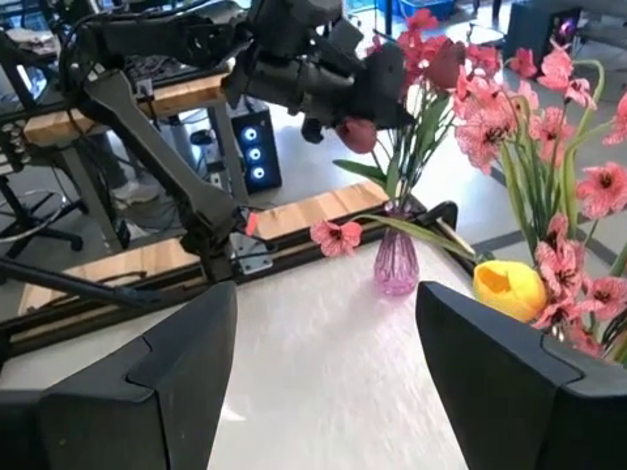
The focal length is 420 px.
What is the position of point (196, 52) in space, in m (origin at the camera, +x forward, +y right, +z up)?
(0.433, -0.122, 0.190)

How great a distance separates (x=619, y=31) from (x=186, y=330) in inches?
159.53

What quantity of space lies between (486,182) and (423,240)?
173.0 cm

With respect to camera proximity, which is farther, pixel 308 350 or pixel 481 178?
pixel 481 178

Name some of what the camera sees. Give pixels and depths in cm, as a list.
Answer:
- flowers (561, 196): 26.4 cm

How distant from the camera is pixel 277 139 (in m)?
3.023

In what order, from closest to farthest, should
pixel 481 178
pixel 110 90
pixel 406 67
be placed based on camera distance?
pixel 406 67 < pixel 110 90 < pixel 481 178

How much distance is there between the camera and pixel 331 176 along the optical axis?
99.59 inches

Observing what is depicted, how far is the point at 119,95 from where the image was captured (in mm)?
560

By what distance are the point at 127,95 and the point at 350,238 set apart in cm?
43.2

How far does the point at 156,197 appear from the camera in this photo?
92.78 inches

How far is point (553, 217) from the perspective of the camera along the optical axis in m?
0.258

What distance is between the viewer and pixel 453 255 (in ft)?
2.381

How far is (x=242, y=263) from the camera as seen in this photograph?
2.381 feet

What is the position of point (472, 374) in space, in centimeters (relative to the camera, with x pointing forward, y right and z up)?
(8.2, 3.0, -2.7)

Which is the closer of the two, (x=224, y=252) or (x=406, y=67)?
(x=406, y=67)

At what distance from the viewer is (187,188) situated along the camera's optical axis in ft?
2.009

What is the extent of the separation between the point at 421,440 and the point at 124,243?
1606 mm
